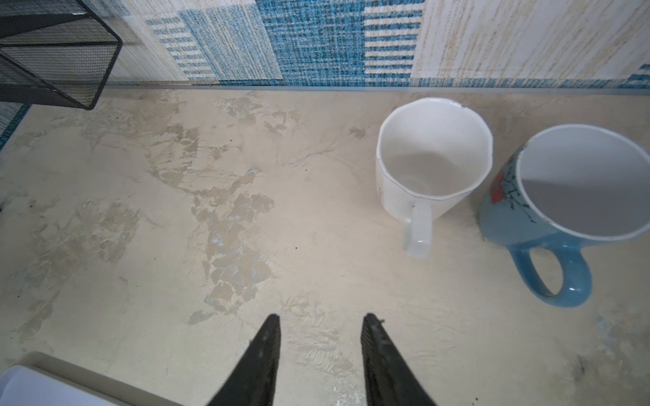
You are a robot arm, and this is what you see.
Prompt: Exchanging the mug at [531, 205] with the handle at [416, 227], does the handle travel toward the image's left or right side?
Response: right

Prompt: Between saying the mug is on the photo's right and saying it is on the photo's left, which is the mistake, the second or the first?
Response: the second

